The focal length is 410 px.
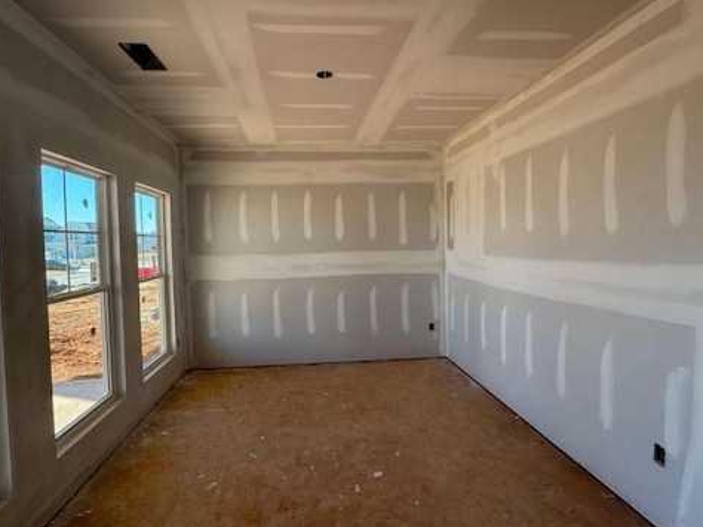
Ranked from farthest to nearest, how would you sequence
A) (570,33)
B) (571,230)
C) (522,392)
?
(522,392) > (571,230) > (570,33)

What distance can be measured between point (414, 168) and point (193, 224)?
2728 mm

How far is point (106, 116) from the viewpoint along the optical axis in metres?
2.89

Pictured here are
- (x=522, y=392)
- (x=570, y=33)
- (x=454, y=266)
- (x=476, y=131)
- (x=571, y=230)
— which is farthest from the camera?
(x=454, y=266)

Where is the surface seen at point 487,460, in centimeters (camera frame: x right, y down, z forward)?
(92, 134, 287)

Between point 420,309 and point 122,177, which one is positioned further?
point 420,309

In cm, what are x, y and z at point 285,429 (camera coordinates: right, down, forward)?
(-54, 134, 335)

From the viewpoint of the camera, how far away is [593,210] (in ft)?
8.48

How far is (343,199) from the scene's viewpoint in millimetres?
4981

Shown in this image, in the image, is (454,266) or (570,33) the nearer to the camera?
(570,33)

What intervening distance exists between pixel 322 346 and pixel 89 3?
3961 millimetres

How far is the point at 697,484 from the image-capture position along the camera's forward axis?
1.96 metres

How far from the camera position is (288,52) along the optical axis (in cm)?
244

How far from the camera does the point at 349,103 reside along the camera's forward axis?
3411 mm

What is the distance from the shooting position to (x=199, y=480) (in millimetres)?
2644

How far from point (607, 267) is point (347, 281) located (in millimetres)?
2998

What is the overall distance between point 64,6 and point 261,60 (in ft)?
3.34

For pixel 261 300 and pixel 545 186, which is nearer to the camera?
pixel 545 186

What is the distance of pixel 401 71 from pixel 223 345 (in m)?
3.61

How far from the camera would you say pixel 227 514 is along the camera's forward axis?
230 centimetres

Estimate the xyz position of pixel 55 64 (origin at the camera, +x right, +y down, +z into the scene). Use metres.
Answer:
(-1.69, -1.14, 2.30)

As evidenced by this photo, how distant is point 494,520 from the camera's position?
7.43 ft

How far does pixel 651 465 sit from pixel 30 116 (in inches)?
146
